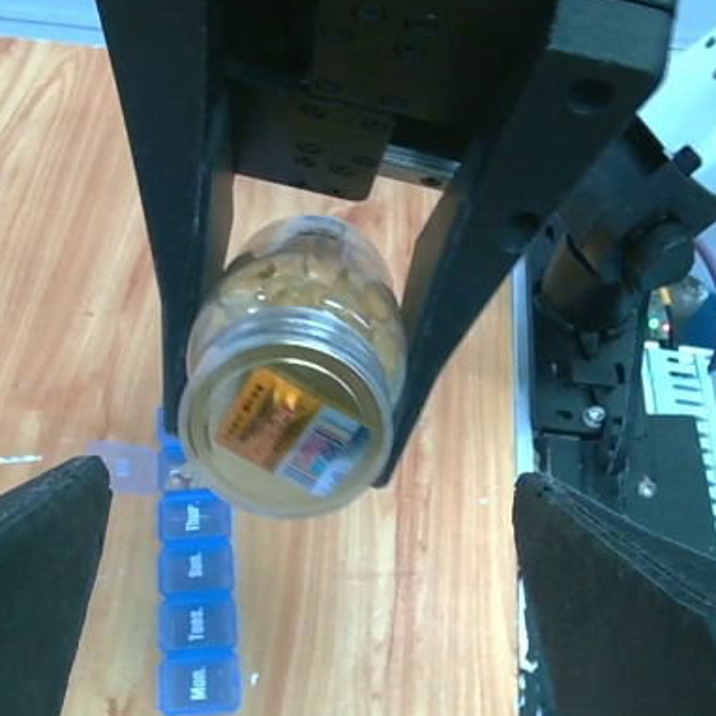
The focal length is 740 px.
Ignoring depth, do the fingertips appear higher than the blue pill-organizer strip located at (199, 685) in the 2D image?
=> Yes
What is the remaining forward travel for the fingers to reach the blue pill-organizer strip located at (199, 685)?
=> Roughly 1.3 in
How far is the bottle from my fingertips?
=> Roughly 1.3 in
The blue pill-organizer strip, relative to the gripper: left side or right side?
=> Left
